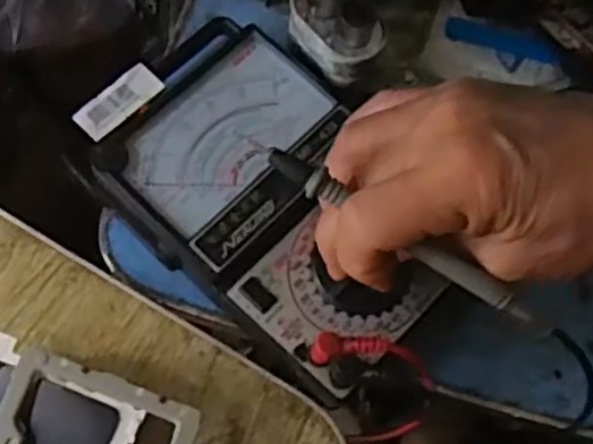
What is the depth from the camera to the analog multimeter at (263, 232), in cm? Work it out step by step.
Edges: (158, 71), (418, 321)
Real size across the line of sight ≈ 17.8 cm
Apparent size = √((418 - 158)² + (321 - 71)²) = 361 px
Focal length ≈ 770 px
Distance = focal length × real size / apparent size = 770 × 17.8 / 361 = 38.0 cm
